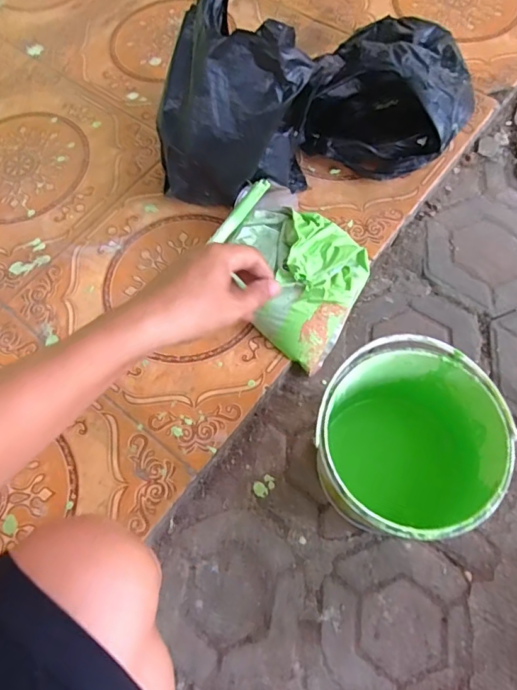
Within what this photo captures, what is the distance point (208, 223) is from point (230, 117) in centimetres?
17.3

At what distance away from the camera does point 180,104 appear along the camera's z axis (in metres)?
0.642

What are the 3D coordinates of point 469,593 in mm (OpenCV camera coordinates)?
(249, 294, 578)

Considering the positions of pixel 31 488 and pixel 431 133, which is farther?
pixel 431 133

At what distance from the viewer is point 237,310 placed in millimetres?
384

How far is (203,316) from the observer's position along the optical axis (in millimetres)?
362

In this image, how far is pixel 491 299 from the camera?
712mm

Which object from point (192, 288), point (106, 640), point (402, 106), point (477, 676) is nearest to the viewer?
point (106, 640)

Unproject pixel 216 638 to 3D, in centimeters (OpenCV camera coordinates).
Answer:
(-4.9, 34.5, 57.3)

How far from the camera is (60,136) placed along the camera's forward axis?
856mm

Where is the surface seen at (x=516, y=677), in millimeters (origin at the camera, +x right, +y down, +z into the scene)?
(286, 368, 544)

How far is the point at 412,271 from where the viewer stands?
735 mm

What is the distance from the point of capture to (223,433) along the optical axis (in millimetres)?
638

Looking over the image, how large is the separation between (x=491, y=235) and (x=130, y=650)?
73.7 centimetres

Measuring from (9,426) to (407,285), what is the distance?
590 millimetres

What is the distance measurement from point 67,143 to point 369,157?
52.6 centimetres

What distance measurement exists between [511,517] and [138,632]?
494 mm

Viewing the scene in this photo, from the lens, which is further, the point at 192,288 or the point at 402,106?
the point at 402,106

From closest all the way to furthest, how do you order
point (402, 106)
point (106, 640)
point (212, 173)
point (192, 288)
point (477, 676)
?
point (106, 640), point (192, 288), point (477, 676), point (212, 173), point (402, 106)

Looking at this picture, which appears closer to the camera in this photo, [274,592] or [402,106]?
[274,592]

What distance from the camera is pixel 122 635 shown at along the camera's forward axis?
279mm

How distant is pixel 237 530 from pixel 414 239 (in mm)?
501

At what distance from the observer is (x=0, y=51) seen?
3.109ft
